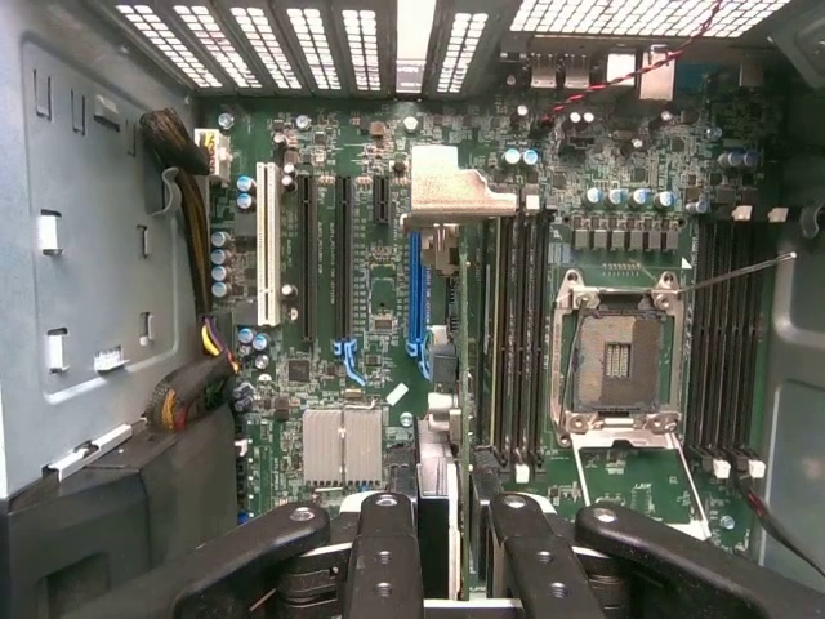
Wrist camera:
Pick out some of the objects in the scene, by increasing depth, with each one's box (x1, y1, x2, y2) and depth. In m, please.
black cable bundle: [141, 108, 211, 315], 0.208 m
black cable bundle: [144, 351, 235, 432], 0.217 m
white PCI slot: [257, 162, 281, 326], 0.266 m
black RAM slot: [373, 175, 391, 224], 0.269 m
black cable bundle: [736, 476, 825, 576], 0.269 m
black PCIe slot: [335, 177, 356, 340], 0.272 m
black PCIe slot: [296, 174, 318, 342], 0.273 m
blue PCIe slot: [406, 232, 429, 378], 0.282 m
black PCIe slot: [527, 215, 549, 467], 0.283 m
green motherboard: [205, 67, 781, 552], 0.284 m
black RAM slot: [503, 215, 526, 464], 0.285 m
black PCIe slot: [492, 218, 513, 458], 0.286 m
black PCIe slot: [510, 214, 532, 463], 0.286 m

